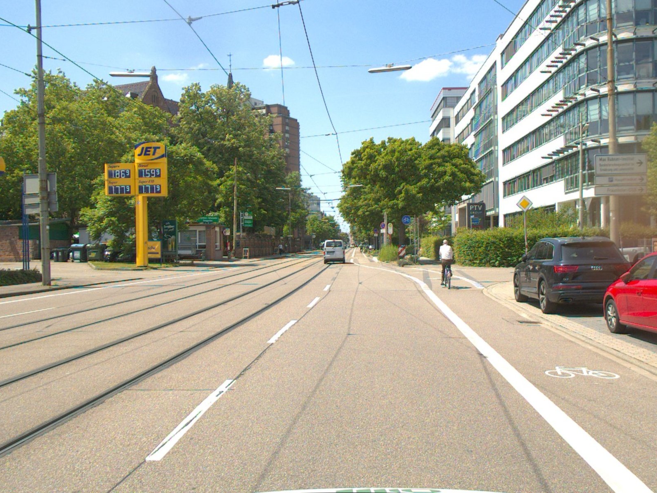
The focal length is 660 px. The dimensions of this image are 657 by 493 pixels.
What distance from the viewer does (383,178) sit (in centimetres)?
5764

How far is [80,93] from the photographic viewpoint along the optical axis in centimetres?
6993

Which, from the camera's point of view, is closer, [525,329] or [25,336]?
[25,336]

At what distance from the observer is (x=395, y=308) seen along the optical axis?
16.3 meters

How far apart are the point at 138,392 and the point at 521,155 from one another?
183 feet

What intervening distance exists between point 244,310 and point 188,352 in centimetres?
609

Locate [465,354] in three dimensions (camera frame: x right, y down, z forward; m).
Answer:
(2.00, 1.51, 9.63)

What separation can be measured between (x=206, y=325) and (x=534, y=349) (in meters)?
6.20

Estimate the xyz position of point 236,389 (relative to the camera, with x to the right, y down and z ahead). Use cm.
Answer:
(-97, 144, 705)

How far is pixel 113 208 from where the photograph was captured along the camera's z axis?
4914 cm

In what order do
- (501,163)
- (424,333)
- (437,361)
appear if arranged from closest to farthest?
(437,361), (424,333), (501,163)

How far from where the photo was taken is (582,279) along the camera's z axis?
47.7 feet

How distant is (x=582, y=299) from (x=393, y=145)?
34.9 m

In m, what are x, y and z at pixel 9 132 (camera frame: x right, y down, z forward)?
(-31.97, -10.95, 67.70)

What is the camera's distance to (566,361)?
901 centimetres

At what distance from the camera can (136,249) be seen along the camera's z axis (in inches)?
1865

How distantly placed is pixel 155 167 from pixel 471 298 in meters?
30.1

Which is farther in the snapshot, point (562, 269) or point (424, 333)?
point (562, 269)

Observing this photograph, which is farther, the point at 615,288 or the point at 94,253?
the point at 94,253

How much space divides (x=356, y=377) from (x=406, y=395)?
1050mm

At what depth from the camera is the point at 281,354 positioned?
942 centimetres

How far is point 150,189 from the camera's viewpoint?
146ft

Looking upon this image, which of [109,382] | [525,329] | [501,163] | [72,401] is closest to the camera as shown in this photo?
[72,401]
